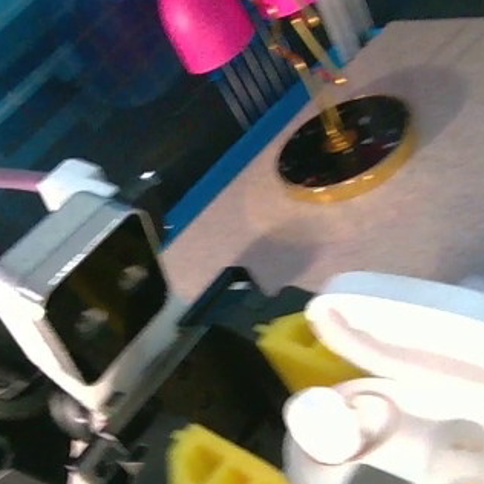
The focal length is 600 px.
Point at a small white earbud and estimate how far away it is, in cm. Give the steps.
Location: (320, 420)
Edges: (298, 392), (350, 459)
Apparent size = √((350 − 298)² + (459 − 392)²) = 85 px
Physical size ≈ 2.0 cm
Depth = focal length × physical size / apparent size = 600 × 2.0 / 85 = 14.1 cm
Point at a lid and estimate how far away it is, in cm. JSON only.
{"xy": [480, 345], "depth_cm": 13.0}
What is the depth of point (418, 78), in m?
0.690
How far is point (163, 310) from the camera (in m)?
0.196
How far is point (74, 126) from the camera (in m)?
0.710
